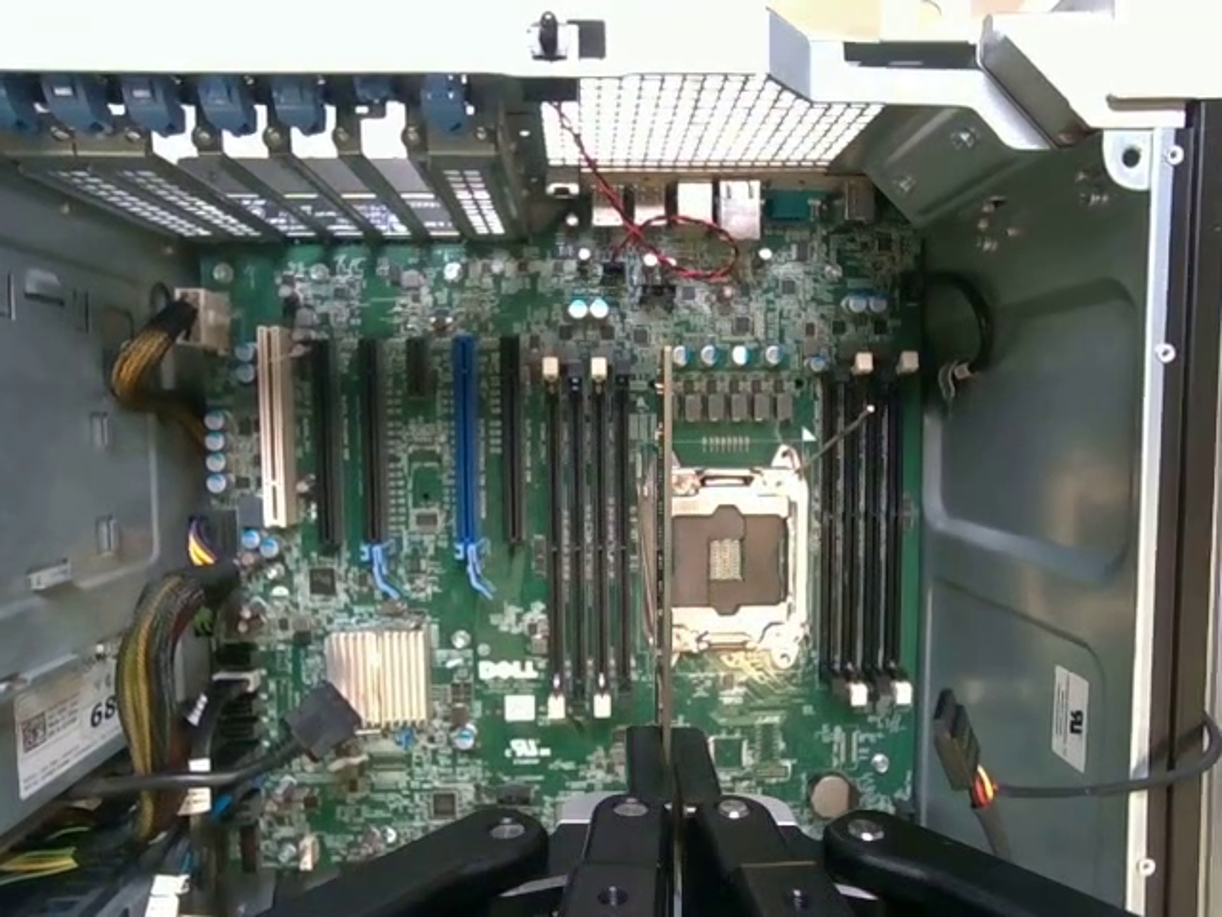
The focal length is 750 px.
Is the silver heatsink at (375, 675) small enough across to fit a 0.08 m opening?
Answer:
Yes
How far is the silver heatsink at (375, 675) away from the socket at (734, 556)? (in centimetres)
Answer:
Around 17 cm
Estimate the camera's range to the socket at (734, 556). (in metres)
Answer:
Around 0.35 m
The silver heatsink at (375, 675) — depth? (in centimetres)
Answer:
Around 34 cm
